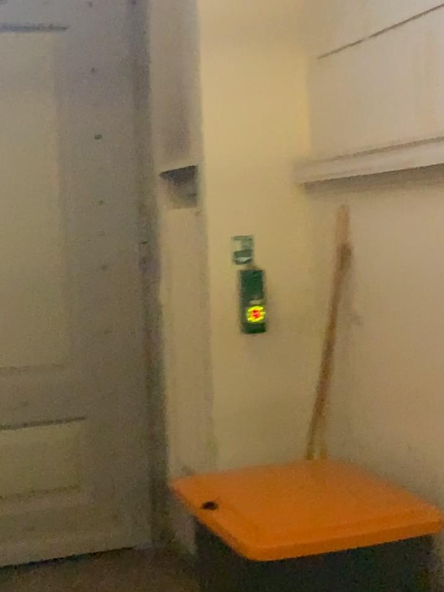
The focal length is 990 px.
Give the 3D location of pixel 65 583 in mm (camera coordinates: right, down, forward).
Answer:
(-687, 1259, 4320)

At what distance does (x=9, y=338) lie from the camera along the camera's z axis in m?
4.56

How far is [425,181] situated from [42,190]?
2008 mm

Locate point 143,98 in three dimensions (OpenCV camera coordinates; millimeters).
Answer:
(-364, -919, 4561)

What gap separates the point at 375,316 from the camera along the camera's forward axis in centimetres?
365

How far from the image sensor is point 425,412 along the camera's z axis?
10.8 feet

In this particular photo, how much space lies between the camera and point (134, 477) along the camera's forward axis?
15.6ft

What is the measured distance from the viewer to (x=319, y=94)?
3.95 m

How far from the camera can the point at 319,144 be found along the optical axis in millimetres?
3946

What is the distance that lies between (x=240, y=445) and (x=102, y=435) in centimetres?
85

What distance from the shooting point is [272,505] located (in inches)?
118

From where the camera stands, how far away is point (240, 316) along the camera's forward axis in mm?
4098

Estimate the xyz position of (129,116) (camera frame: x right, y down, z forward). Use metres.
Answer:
(-0.43, -0.84, 4.62)

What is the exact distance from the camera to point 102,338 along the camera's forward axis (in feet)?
15.3
